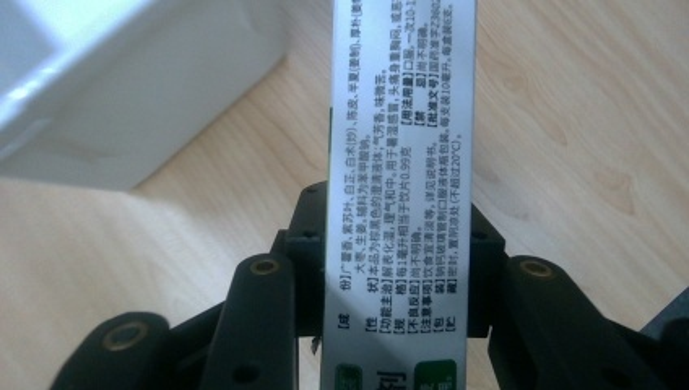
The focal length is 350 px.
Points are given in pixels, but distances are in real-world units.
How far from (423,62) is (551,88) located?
0.777 ft

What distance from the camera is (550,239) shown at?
247 millimetres

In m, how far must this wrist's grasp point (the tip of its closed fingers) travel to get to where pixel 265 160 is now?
0.152

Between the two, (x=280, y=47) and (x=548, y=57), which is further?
(x=548, y=57)

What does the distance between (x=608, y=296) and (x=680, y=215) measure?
3.15 inches

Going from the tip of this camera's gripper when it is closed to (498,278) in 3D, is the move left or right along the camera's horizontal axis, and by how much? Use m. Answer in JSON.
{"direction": "right", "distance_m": 0.025}

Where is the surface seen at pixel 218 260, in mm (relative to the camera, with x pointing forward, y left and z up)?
(240, 85, -45)

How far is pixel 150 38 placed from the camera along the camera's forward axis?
5.49 inches

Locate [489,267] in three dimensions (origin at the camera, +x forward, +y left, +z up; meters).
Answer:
(0.078, -0.032, -0.016)

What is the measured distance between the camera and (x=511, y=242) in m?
0.246

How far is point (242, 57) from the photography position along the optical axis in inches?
8.15

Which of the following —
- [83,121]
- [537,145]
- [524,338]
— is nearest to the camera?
[524,338]

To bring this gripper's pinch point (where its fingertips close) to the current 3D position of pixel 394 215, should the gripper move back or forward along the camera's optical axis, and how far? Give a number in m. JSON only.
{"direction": "back", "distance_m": 0.041}

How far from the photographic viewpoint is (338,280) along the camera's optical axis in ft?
0.235

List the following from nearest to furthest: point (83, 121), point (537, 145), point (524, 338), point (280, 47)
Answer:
point (524, 338), point (83, 121), point (280, 47), point (537, 145)

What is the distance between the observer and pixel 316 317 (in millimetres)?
80

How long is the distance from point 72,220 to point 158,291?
0.078m

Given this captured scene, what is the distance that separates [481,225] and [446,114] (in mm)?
29

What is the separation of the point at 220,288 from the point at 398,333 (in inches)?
7.67

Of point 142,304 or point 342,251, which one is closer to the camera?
point 342,251

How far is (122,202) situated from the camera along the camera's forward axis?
0.242m

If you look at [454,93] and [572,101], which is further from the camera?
[572,101]

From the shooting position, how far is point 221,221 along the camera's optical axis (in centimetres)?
24.2

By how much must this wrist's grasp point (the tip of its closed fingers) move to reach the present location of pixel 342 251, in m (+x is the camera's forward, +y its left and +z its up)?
(-0.041, 0.009, -0.005)

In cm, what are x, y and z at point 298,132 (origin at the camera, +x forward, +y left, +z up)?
(25.0, 3.2, 4.4)

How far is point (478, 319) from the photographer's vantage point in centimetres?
8.0
